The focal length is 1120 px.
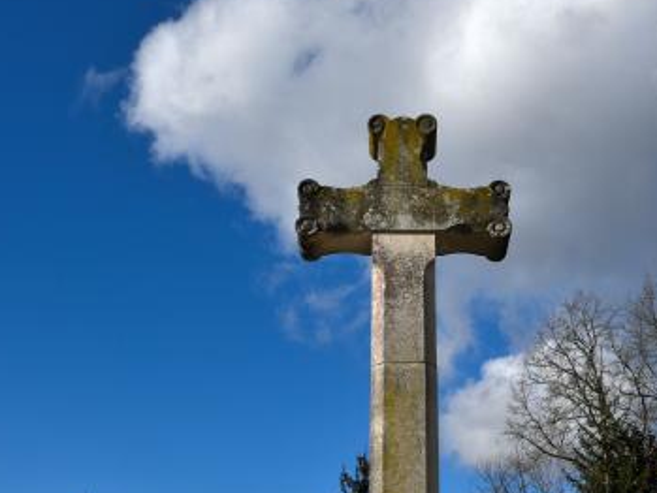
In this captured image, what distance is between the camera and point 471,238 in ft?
25.3

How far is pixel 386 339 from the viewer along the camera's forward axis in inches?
293

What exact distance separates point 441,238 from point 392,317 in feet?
2.27

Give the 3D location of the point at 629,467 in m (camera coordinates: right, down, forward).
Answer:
(7.18, 5.27, 26.54)

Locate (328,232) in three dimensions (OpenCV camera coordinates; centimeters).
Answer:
(0, -10, 772)

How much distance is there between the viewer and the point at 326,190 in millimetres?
7810

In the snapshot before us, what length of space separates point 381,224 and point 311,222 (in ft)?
1.58

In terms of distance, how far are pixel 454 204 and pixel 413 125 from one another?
26.5 inches

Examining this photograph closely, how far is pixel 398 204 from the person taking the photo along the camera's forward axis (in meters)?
7.74

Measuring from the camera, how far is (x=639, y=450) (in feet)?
89.0

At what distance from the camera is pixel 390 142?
312 inches

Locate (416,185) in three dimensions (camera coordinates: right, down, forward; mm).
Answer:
(622, -429, 7803)

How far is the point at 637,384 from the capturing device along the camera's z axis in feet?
93.0

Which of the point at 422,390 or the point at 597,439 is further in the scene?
the point at 597,439

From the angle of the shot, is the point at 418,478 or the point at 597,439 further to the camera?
the point at 597,439

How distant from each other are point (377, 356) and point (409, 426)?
0.52m

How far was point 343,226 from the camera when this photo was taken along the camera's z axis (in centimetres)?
771

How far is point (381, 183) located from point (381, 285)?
0.73 m

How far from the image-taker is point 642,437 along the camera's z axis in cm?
2747

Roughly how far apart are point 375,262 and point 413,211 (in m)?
0.44
